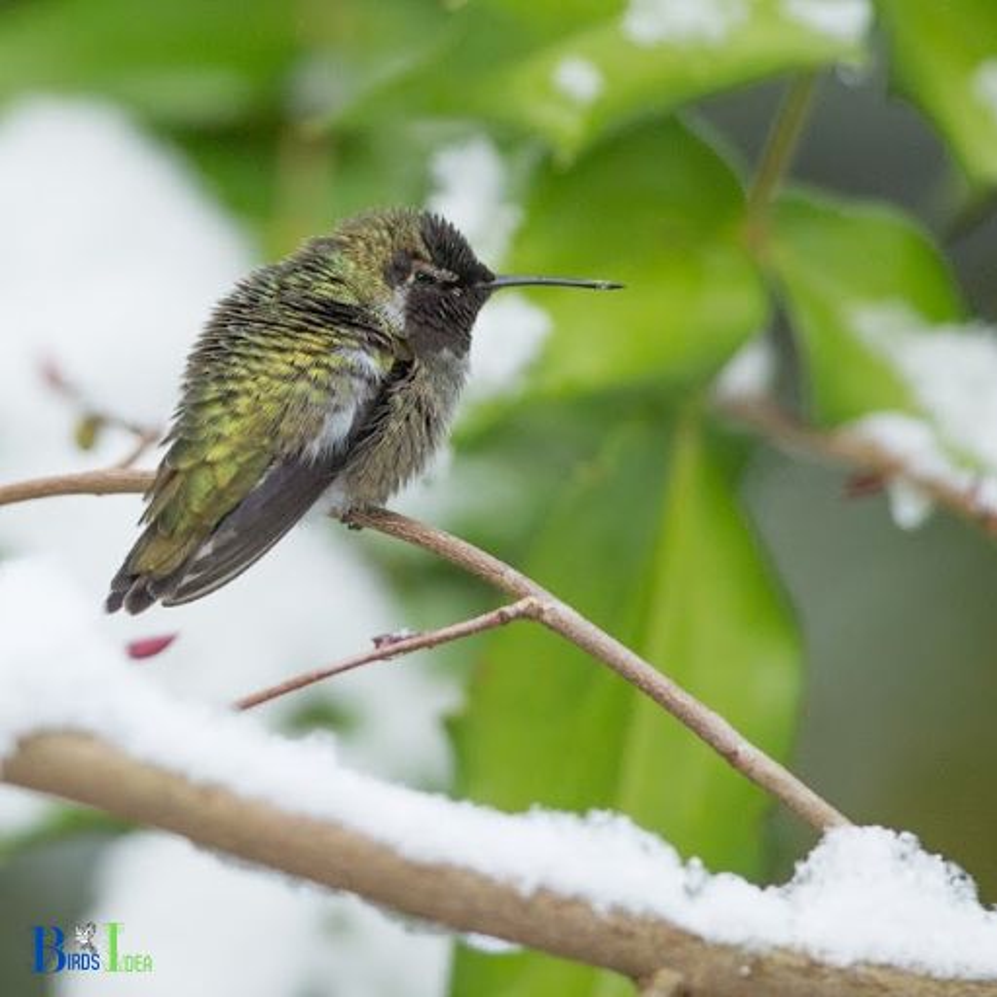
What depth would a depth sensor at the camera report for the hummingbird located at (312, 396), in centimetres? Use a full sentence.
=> The hummingbird located at (312, 396) has a depth from the camera of 45.4 centimetres.
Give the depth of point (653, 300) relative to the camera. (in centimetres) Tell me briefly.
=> The image puts point (653, 300) at a depth of 50.7 centimetres.
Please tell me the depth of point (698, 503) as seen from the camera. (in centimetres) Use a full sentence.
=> The estimated depth of point (698, 503) from the camera is 52.7 centimetres.
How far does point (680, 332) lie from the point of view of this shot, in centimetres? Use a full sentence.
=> From where the picture was taken, point (680, 332) is about 50.2 centimetres away.
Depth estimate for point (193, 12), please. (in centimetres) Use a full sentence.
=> Relative to the camera, point (193, 12) sits at a depth of 58.1 centimetres.
